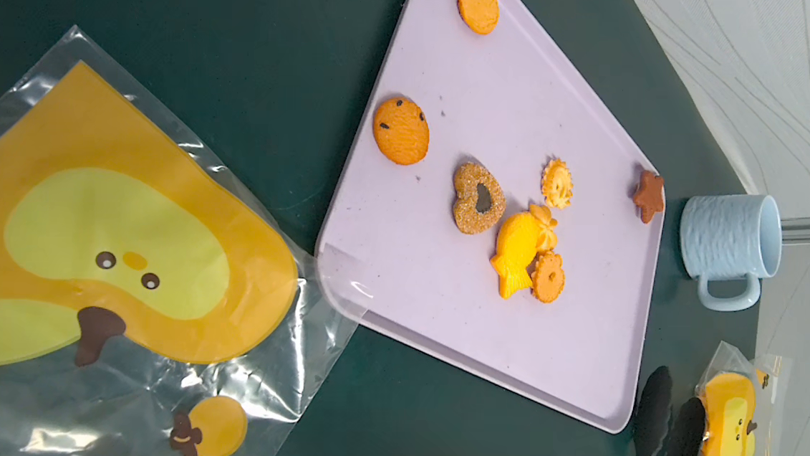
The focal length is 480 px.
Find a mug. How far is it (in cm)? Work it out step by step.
Pixel: (732, 227)
Edge pixels: (730, 195), (730, 310)
Apparent span = 310 - 195 = 115 px
Real span ≈ 12.7 cm
Depth = focal length * real span / apparent span = 480 * 12.7 / 115 = 53.0 cm
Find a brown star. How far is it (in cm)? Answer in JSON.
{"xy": [650, 203], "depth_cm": 51.0}
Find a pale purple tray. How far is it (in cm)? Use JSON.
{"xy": [512, 108], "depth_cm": 38.8}
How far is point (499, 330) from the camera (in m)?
0.37
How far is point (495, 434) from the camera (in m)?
0.37
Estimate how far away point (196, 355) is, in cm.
22.7
